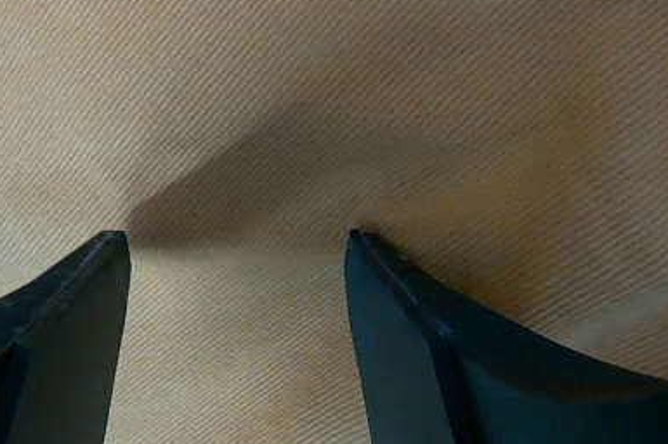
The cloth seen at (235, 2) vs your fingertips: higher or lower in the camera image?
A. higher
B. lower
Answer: A
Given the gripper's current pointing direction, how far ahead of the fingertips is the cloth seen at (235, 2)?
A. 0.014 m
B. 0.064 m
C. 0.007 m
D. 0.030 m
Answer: D
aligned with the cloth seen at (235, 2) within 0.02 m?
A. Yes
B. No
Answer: B
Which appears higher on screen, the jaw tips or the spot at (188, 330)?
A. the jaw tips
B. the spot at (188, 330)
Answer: A
